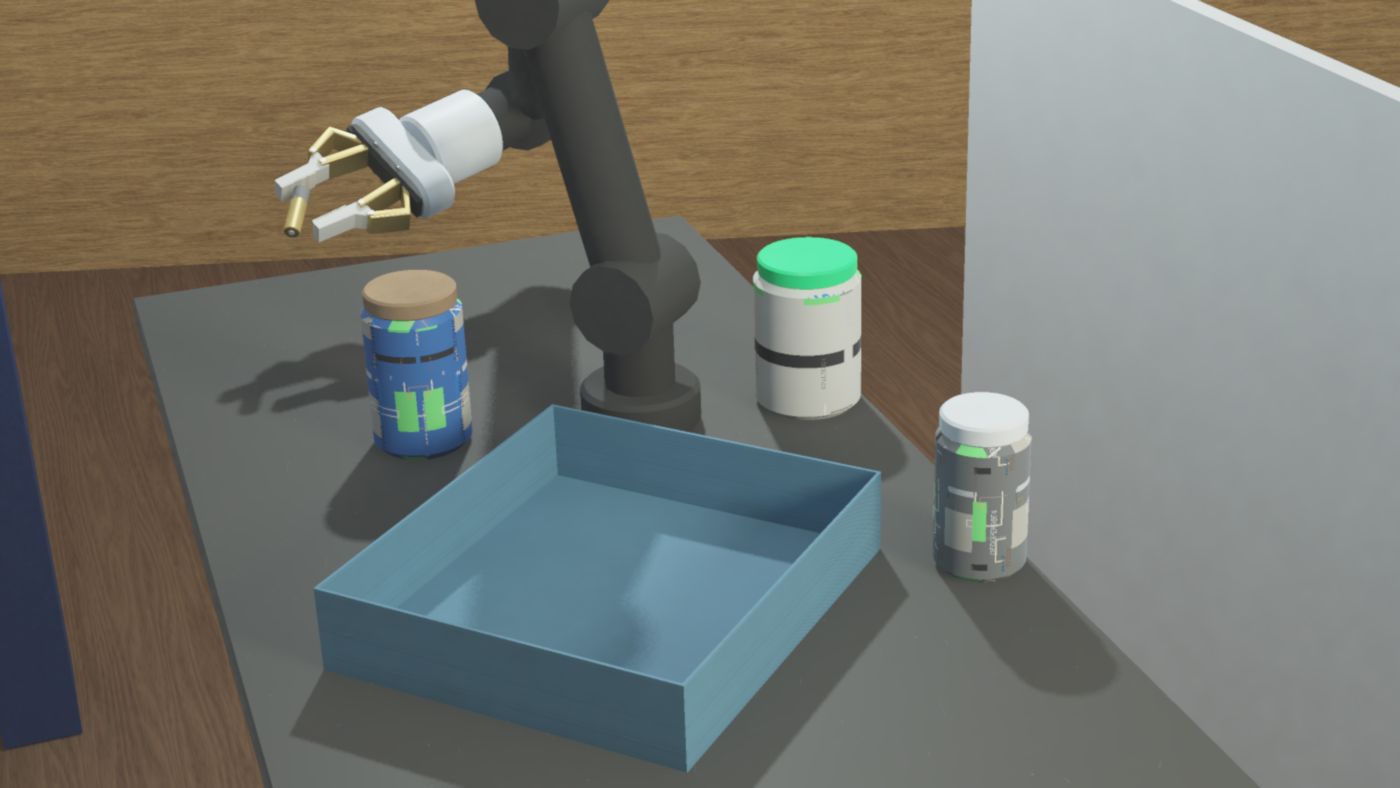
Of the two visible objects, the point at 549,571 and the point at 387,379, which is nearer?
the point at 549,571

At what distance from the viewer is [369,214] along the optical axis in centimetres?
179.3

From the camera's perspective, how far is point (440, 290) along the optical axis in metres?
1.62

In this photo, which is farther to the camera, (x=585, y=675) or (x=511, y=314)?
(x=511, y=314)

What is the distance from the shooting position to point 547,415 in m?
1.59

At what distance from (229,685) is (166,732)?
0.13m

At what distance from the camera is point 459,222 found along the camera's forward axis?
4.41 meters

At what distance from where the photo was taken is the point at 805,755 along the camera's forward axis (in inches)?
50.49

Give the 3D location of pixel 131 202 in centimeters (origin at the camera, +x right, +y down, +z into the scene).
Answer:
(-119.0, -40.1, 435.1)

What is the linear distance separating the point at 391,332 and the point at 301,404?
0.19m

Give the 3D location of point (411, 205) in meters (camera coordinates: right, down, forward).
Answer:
(-0.253, -0.165, 1.824)

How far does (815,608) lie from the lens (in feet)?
4.64

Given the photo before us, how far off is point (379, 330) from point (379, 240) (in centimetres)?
285.5

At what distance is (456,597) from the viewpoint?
146.0cm

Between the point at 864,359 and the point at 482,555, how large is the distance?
95.24 inches

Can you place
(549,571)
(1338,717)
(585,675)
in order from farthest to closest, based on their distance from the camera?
(1338,717) → (549,571) → (585,675)

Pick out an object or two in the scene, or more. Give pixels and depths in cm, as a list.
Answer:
- battery (296, 211): 178.7 cm
- jar (416, 364): 161.9 cm

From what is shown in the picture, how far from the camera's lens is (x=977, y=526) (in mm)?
1438
